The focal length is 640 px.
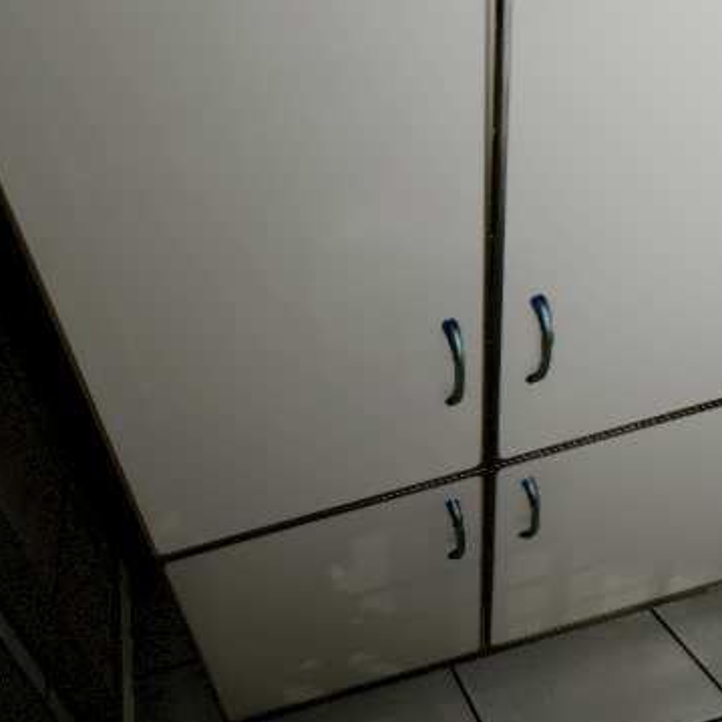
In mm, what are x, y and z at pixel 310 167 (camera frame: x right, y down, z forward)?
(-68, -229, 823)

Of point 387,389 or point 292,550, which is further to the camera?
point 292,550

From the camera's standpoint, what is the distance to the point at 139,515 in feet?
3.19

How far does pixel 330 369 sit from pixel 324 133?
12.6 inches

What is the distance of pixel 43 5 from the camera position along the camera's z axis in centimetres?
66

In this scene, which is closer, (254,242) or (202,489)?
(254,242)

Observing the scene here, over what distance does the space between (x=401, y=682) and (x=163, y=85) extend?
1339mm

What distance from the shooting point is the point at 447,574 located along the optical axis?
1.27m

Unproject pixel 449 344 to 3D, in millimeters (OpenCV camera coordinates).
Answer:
(120, -16, 984)

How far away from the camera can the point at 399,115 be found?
2.73 feet

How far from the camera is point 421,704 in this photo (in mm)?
1426

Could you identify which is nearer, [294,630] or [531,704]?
[294,630]

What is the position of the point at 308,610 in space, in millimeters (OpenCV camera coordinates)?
(-103, 486, 1196)

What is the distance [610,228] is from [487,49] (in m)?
0.32

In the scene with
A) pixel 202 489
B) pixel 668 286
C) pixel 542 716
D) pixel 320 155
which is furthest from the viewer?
pixel 542 716

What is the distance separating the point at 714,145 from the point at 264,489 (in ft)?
2.59

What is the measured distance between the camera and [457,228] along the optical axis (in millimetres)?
928

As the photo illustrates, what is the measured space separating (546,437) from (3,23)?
3.20ft

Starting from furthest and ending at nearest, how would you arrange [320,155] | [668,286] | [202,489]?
[668,286] → [202,489] → [320,155]

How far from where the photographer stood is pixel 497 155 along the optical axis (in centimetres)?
90

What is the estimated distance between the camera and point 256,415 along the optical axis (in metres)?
0.96

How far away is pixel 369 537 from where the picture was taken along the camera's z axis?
1.15m

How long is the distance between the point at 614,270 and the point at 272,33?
60 cm
